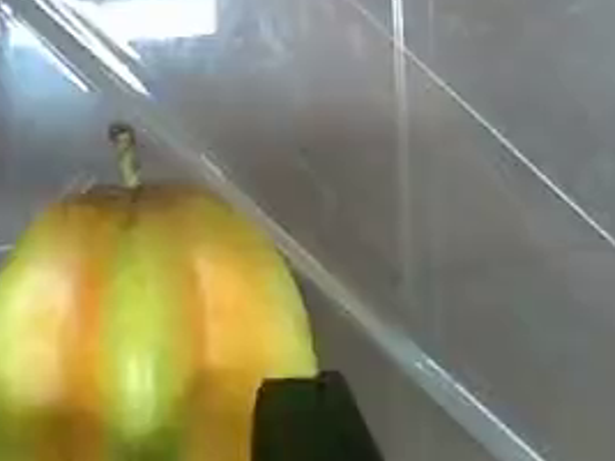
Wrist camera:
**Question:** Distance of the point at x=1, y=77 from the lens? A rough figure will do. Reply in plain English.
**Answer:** Depth: 29 centimetres.

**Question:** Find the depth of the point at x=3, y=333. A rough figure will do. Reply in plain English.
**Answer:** The point at x=3, y=333 sits about 16 centimetres away.

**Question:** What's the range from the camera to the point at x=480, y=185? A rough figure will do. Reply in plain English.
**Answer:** Roughly 32 centimetres.

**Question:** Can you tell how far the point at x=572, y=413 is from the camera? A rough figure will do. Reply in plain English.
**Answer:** Its depth is about 34 centimetres.

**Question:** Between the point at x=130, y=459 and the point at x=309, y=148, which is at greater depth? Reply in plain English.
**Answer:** Farther: the point at x=309, y=148

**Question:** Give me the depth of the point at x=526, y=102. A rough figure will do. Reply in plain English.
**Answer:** It's about 32 centimetres away.

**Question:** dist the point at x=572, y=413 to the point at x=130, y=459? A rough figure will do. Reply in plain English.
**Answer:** I'd say 22 centimetres.

